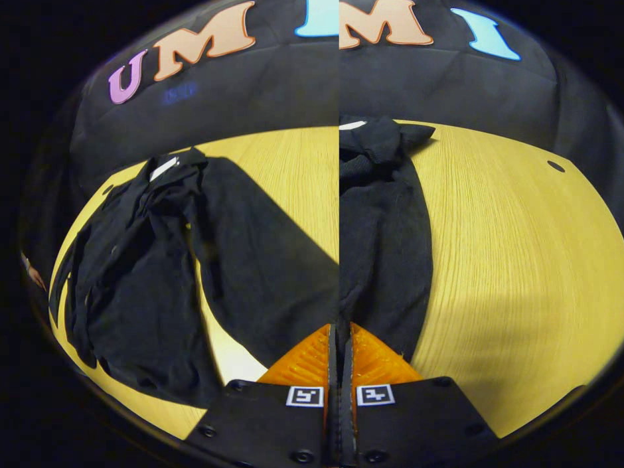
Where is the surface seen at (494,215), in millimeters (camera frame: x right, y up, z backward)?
(246, 37, -221)

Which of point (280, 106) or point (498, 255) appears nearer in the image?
point (498, 255)

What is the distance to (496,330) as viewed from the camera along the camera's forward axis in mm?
137

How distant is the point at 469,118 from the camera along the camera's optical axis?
0.443m

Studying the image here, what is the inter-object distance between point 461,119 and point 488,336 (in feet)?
2.213

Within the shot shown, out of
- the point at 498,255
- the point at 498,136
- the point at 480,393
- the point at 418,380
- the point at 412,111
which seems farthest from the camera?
the point at 412,111

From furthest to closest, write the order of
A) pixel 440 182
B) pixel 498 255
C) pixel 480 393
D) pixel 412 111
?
pixel 412 111, pixel 440 182, pixel 498 255, pixel 480 393

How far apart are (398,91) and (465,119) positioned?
22.9cm

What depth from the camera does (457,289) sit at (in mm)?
180

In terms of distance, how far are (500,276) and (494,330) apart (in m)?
0.072

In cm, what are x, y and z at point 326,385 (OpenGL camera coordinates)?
(0.4, -6.5, -6.4)

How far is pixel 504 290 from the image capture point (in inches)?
6.27

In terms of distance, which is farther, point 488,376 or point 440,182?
point 440,182

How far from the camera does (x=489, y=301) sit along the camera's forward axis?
0.522 ft

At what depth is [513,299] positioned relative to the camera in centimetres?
14.9

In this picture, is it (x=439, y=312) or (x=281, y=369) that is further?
(x=439, y=312)

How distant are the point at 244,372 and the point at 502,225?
1.149 feet

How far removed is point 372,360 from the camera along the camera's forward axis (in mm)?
83

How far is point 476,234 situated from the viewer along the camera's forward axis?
213 mm

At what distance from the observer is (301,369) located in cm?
7.8

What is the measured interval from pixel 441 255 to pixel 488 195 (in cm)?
15.9

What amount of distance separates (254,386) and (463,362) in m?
0.189

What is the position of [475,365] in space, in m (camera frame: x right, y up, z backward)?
(0.149, -0.135, -0.122)
